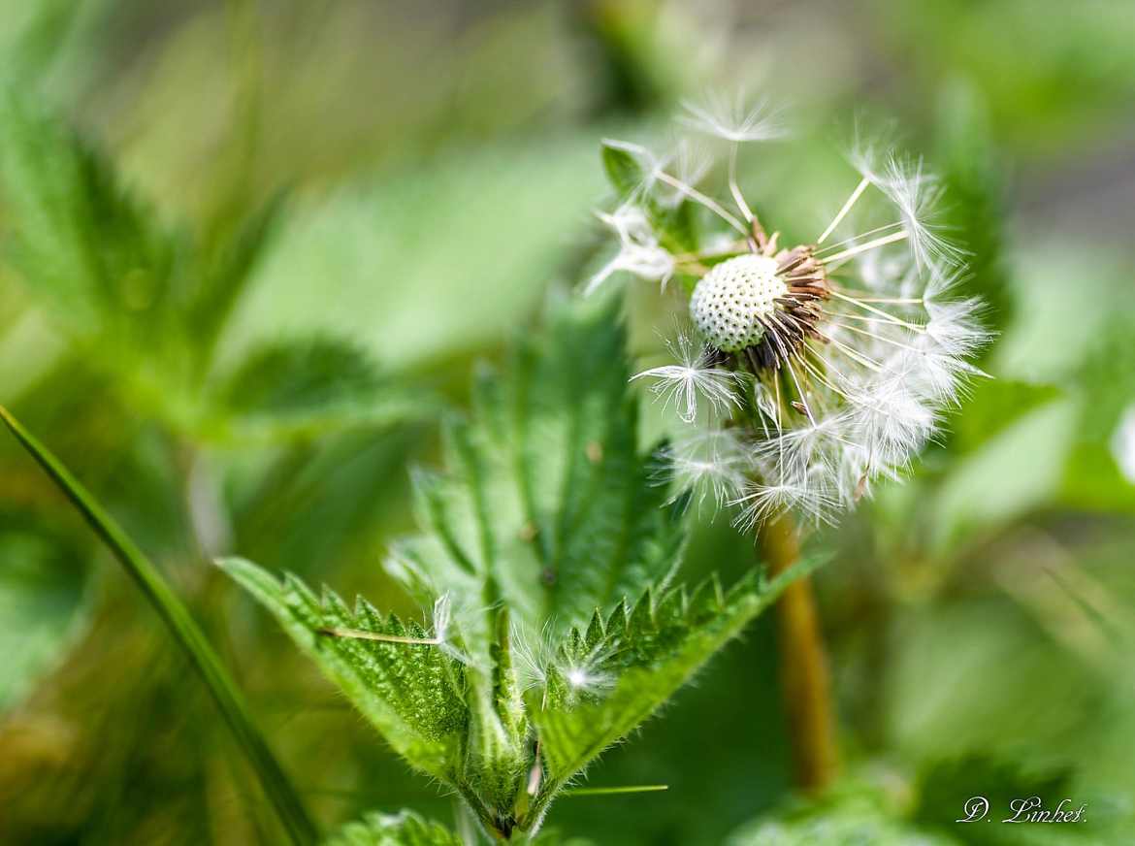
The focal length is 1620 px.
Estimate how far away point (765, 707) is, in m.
0.213
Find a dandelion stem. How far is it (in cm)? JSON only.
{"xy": [802, 662], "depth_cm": 17.6}
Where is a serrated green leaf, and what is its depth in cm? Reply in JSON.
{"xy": [527, 585], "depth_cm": 16.0}
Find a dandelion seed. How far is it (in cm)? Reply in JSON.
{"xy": [693, 380], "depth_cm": 14.7}
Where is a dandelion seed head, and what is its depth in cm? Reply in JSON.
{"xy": [808, 330], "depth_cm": 14.4}
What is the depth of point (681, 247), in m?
0.155
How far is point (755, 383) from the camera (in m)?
0.144
